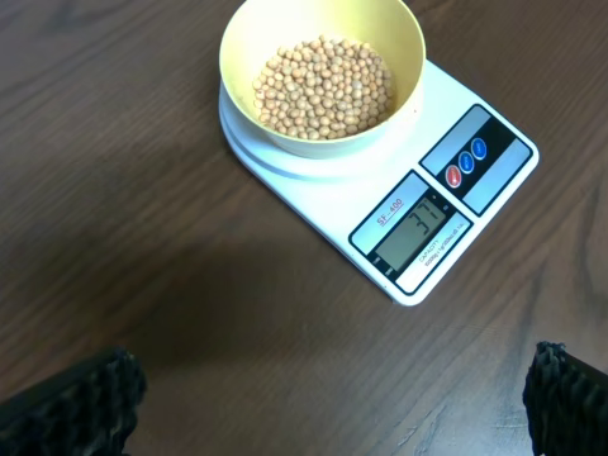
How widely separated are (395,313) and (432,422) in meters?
0.068

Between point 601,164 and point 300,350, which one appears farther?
point 601,164

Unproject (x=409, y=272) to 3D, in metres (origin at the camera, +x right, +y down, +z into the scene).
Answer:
(0.067, 0.028, 0.255)

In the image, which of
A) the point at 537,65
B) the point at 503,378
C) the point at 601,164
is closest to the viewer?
the point at 503,378

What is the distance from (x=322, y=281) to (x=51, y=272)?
0.184 m

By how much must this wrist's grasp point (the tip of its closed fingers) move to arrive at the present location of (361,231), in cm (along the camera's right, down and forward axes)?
(3.0, -3.2, 16.8)

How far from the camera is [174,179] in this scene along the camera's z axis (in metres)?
0.308

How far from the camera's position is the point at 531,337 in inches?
9.88

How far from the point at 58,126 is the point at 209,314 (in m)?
0.195

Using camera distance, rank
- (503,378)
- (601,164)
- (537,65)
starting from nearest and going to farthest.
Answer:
(503,378)
(601,164)
(537,65)

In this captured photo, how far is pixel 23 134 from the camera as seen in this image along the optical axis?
0.331 meters

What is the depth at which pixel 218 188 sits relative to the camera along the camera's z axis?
30.3cm

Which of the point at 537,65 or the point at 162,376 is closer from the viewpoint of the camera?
the point at 162,376

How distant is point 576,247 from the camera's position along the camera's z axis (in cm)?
26.8

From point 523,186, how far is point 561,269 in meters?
0.063

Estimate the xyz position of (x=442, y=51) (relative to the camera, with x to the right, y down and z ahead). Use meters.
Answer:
(0.115, -0.146, 0.330)

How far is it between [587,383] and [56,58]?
16.40 inches

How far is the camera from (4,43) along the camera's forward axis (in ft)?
1.193

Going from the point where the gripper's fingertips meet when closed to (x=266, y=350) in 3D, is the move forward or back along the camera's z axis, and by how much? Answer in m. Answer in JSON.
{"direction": "forward", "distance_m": 0.167}

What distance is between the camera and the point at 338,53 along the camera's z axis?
0.281 metres

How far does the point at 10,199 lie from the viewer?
12.32 inches

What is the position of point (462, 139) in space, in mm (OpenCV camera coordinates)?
(111, -62, 279)

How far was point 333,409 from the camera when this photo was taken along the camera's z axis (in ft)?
0.811

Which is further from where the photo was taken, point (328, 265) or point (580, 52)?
point (580, 52)

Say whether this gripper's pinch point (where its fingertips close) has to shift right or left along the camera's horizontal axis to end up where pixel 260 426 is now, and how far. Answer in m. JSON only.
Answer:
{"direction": "left", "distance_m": 0.033}

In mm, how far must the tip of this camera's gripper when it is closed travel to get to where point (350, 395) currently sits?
170

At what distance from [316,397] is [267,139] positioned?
0.159 m
